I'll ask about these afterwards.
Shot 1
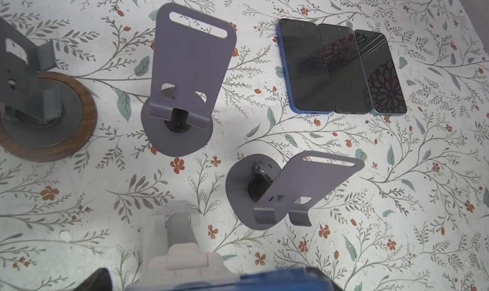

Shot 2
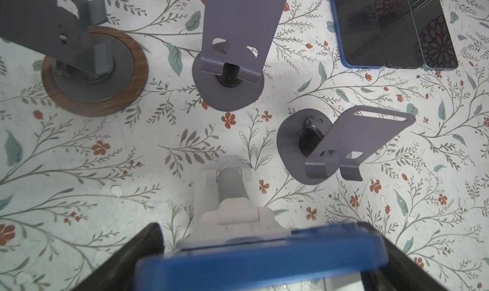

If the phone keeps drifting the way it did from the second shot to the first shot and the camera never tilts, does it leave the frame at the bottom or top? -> Bottom.
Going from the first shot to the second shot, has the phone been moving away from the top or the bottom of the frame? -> The bottom.
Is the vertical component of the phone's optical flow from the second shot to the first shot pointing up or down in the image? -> Down.
